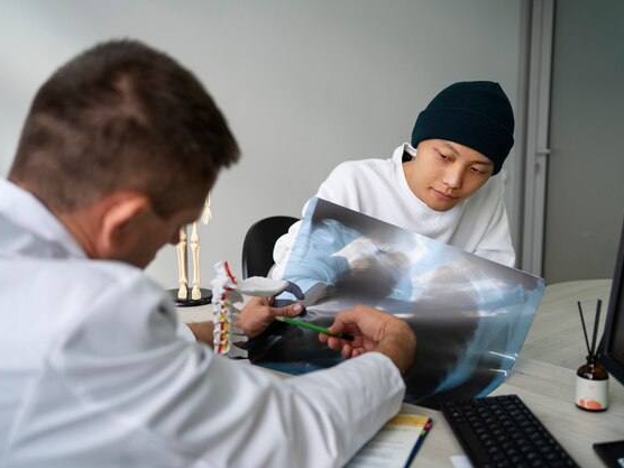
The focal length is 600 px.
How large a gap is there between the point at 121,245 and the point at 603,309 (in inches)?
61.4

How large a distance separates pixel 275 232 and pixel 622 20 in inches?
107

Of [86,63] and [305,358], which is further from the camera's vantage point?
[305,358]

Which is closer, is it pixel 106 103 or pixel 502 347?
pixel 106 103

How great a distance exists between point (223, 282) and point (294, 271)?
297 millimetres

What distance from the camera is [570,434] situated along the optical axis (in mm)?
884

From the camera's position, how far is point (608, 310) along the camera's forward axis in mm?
939

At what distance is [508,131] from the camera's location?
1528mm

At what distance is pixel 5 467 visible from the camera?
572 mm

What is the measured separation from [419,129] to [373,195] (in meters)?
0.24

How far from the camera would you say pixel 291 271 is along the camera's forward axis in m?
1.41

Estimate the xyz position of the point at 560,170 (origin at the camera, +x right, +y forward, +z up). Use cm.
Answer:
(169, 407, 43)

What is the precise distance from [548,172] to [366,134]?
5.13 ft

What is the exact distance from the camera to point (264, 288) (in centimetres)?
124

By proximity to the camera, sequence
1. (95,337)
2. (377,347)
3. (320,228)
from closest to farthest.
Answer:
(95,337) < (377,347) < (320,228)

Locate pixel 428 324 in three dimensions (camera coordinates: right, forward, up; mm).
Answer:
(235, 1214, -184)

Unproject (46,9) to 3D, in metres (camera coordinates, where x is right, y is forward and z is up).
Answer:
(-1.02, 2.31, 0.86)

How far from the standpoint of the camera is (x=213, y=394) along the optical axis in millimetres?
640

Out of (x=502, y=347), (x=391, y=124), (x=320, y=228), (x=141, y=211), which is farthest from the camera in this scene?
(x=391, y=124)

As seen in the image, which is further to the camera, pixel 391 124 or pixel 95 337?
pixel 391 124

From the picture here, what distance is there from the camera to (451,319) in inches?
48.3

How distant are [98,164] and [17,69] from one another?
77.1 inches

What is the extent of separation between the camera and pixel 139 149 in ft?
2.08
